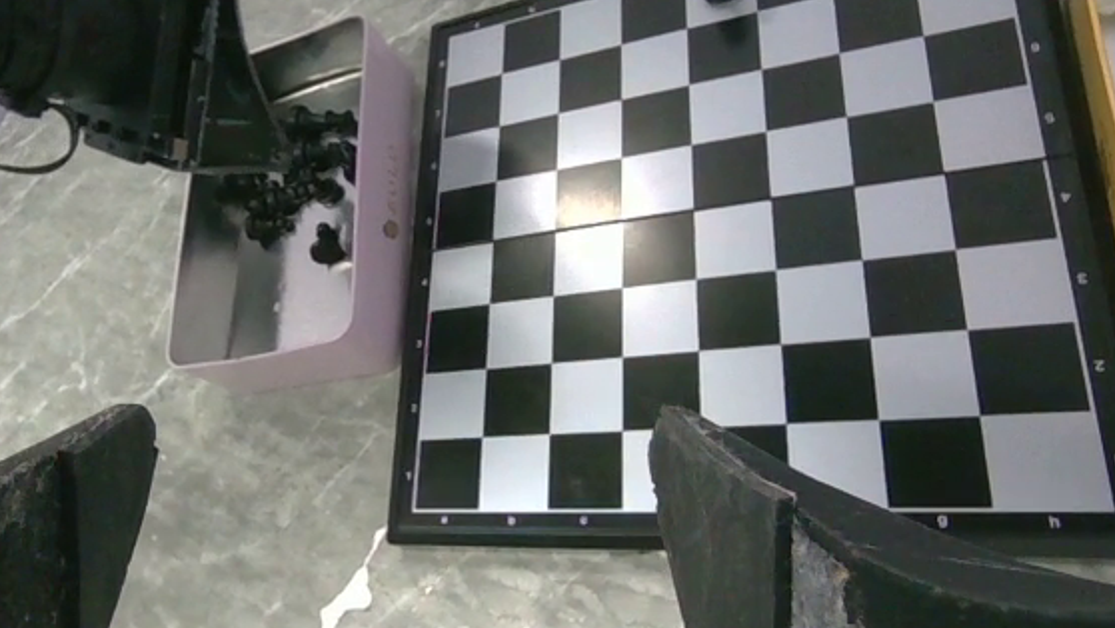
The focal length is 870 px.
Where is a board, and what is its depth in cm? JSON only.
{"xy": [762, 231], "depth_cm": 35.6}
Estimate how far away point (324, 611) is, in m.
0.411
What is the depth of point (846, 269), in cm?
33.5
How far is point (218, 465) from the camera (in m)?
0.473
